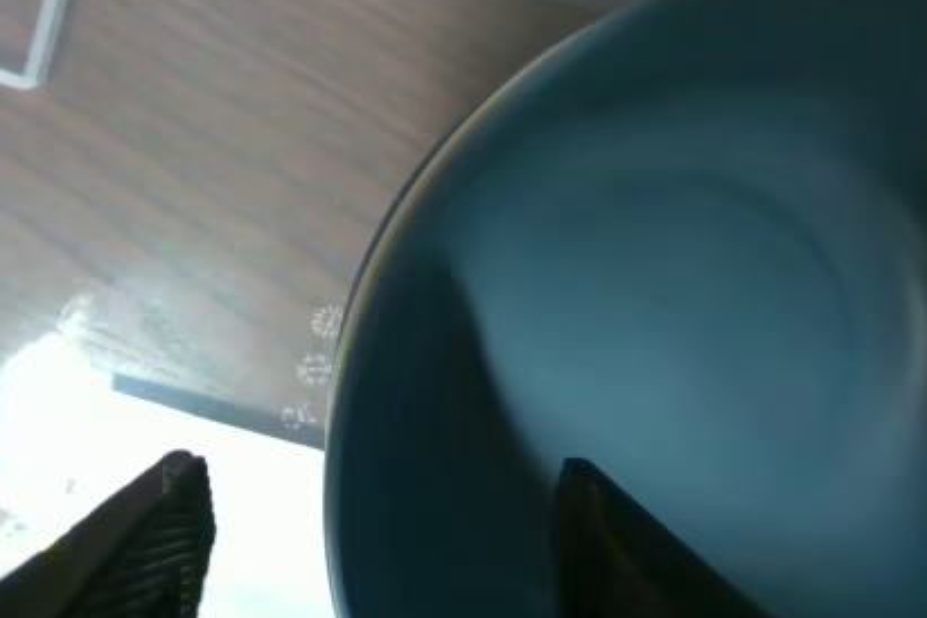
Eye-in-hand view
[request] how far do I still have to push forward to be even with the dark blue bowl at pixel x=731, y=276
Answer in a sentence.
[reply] The remaining forward travel before the fingers are even with the dark blue bowl at pixel x=731, y=276 is 11.0 cm.
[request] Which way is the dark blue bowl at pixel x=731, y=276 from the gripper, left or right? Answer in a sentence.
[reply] The dark blue bowl at pixel x=731, y=276 is positioned to the gripper's right.
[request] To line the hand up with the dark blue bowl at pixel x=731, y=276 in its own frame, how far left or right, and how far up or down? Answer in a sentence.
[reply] The in-plane displacement from the gripper axis to the dark blue bowl at pixel x=731, y=276 amounts to 9.9 cm to the right and 2.0 cm down.
